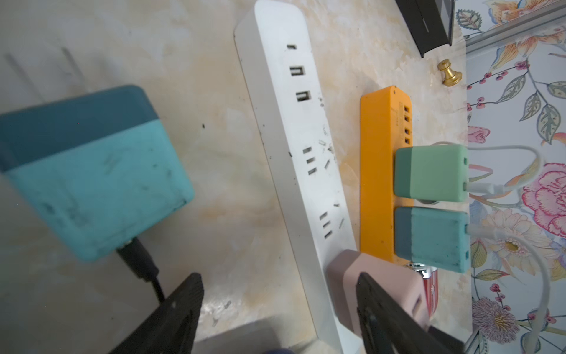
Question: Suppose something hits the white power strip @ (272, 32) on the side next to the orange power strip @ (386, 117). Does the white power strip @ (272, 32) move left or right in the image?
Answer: left

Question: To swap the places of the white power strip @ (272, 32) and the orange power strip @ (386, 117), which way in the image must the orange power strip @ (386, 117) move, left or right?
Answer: left

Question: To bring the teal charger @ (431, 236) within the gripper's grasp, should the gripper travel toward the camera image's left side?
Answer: no

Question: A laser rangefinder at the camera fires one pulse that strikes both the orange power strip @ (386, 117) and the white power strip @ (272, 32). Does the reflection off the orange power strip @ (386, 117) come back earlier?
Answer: no

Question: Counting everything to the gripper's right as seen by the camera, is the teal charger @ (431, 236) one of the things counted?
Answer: yes

